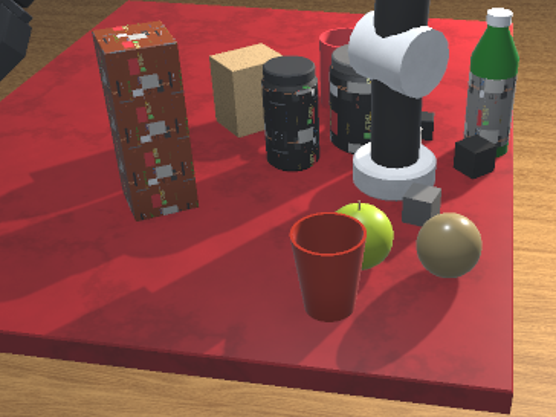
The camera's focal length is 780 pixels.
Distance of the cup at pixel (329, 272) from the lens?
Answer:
Depth: 70.1 cm.
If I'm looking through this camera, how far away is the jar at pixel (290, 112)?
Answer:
About 93.8 cm from the camera.
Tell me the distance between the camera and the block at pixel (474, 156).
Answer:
Around 93.5 cm.
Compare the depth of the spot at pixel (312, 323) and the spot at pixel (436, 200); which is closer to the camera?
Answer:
Should be the spot at pixel (312, 323).
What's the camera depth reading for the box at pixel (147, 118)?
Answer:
Maybe 85.1 cm.
